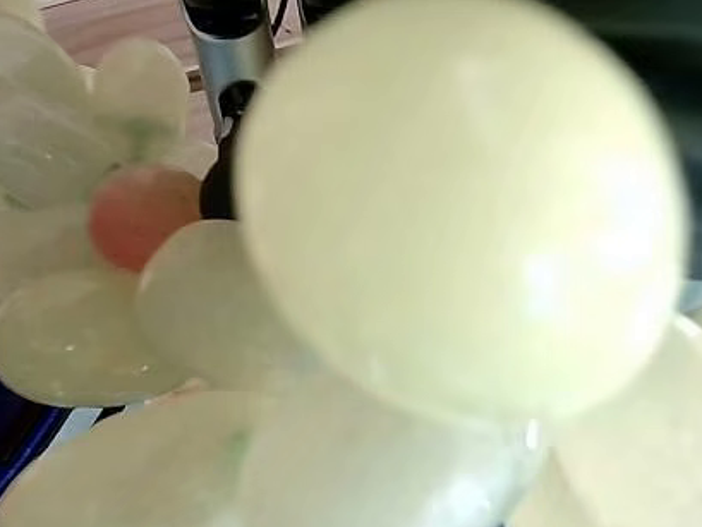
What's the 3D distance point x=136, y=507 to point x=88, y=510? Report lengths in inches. 0.2 inches.
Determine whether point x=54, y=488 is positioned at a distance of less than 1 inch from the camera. No.
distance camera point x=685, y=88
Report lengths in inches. 1.9 inches.
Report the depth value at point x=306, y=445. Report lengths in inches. 2.6 inches.
